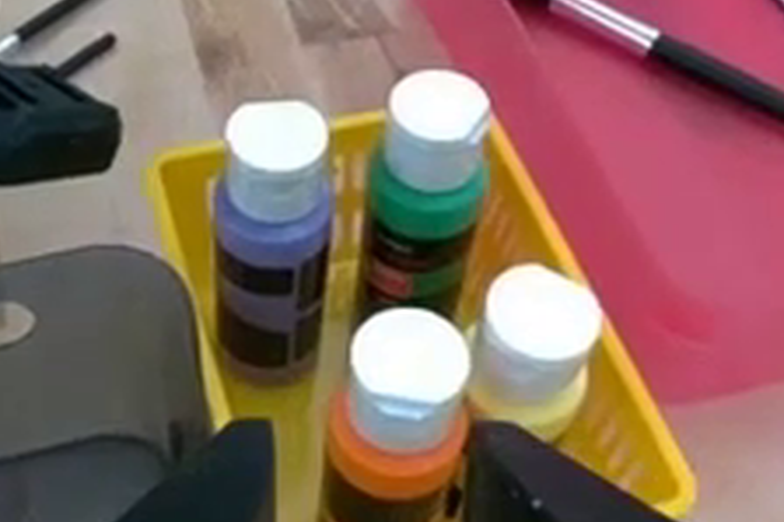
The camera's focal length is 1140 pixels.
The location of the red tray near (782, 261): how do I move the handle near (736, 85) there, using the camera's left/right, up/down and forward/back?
right by 0 mm, then down by 69 mm, then back by 39 mm
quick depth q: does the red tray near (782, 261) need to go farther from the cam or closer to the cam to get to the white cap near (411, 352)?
closer
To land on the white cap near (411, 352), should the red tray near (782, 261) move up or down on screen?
down
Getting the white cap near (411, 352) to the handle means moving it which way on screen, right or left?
right
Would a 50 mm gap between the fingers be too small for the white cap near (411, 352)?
nope
